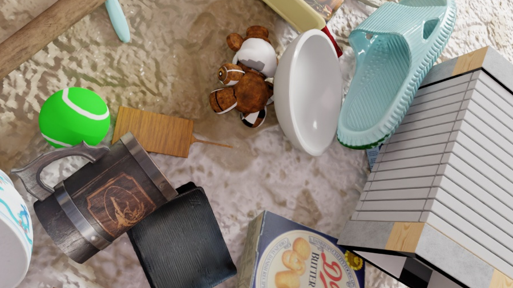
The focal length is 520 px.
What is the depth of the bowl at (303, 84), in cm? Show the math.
Edges: (313, 28), (304, 152)
Physical span across the view ≈ 14.8 cm
Span in pixels = √((313 − 304)² + (152 − 28)²) = 124 px
Distance from the camera = focal length × physical span ÷ span in pixels = 520 × 14.8 ÷ 124 = 62.1 cm
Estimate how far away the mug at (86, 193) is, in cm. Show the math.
Edges: (41, 225), (145, 150)
Physical span across the view ≈ 12.3 cm
Span in pixels = √((145 − 41)² + (225 − 150)²) = 128 px
Distance from the camera = focal length × physical span ÷ span in pixels = 520 × 12.3 ÷ 128 = 50.0 cm
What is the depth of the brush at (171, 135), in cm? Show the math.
Edges: (115, 124), (231, 147)
Physical span across the view ≈ 13.2 cm
Span in pixels = √((231 − 115)² + (147 − 124)²) = 118 px
Distance from the camera = focal length × physical span ÷ span in pixels = 520 × 13.2 ÷ 118 = 58.2 cm
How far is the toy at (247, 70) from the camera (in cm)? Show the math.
Edges: (267, 29), (241, 118)
Physical span across the view ≈ 11.0 cm
Span in pixels = √((267 − 241)² + (118 − 29)²) = 93 px
Distance from the camera = focal length × physical span ÷ span in pixels = 520 × 11.0 ÷ 93 = 61.5 cm
